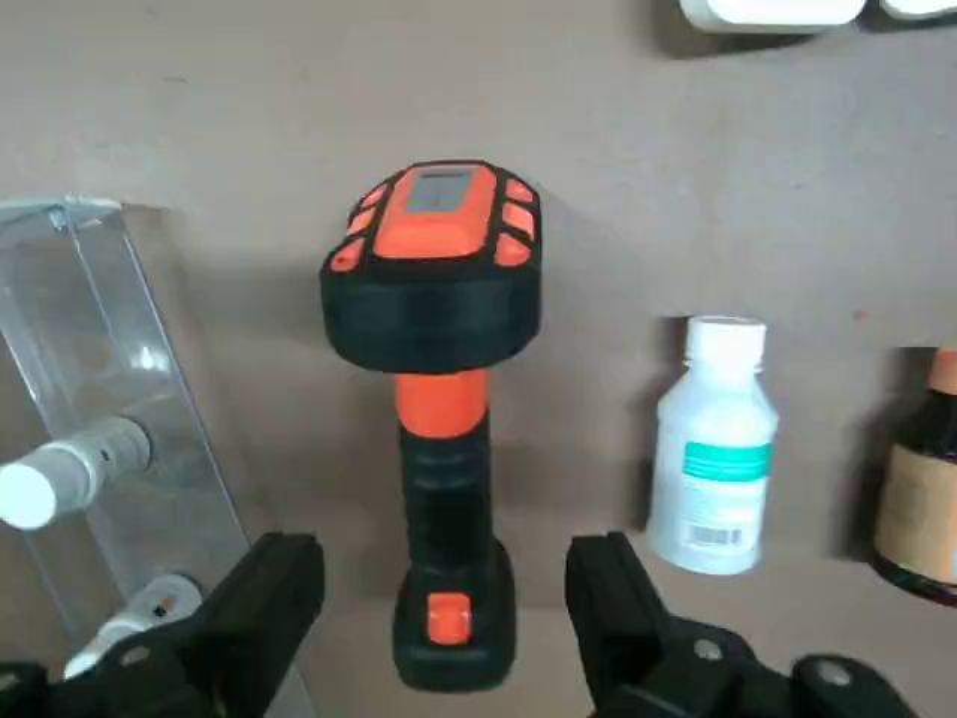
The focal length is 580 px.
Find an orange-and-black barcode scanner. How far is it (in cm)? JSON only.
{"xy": [438, 389], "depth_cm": 18.0}
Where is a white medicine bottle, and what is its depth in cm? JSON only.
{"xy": [718, 448], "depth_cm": 21.9}
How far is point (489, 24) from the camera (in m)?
0.228
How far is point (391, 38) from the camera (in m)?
0.231
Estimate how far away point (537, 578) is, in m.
0.280
